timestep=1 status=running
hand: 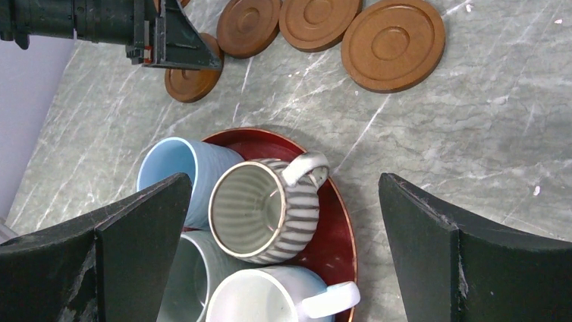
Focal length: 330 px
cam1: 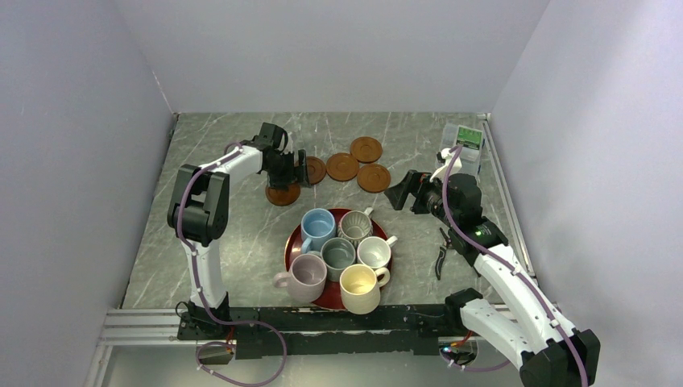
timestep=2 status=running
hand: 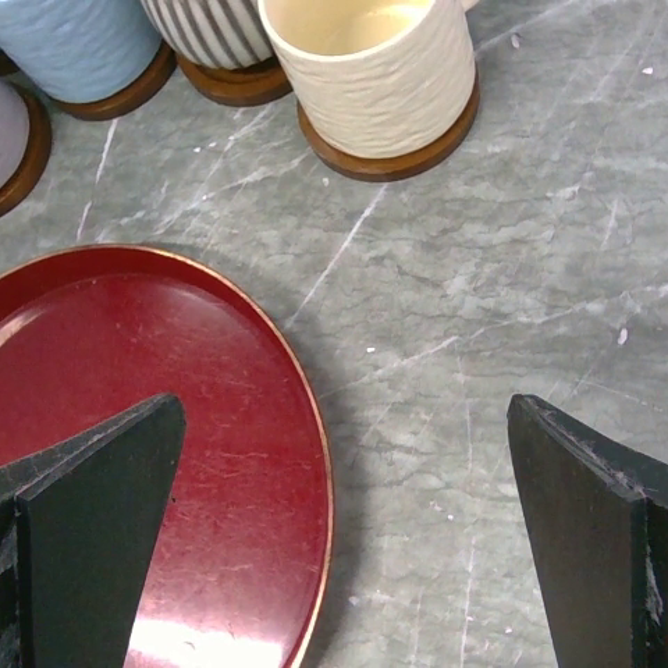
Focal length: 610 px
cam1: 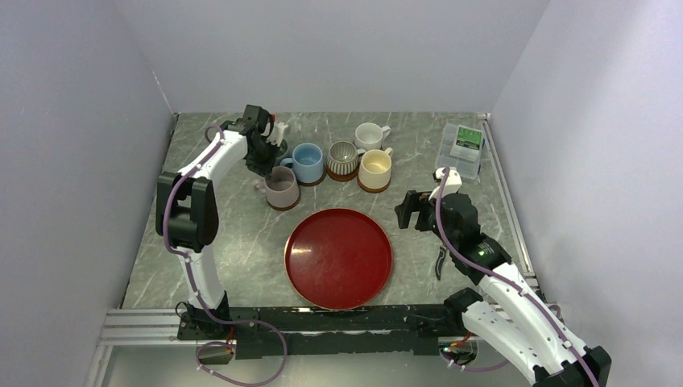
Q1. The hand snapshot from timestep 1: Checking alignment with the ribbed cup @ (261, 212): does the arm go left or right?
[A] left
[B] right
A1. [A] left

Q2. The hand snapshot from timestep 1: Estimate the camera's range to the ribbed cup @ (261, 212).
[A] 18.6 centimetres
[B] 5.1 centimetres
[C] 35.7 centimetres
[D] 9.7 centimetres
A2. [C] 35.7 centimetres

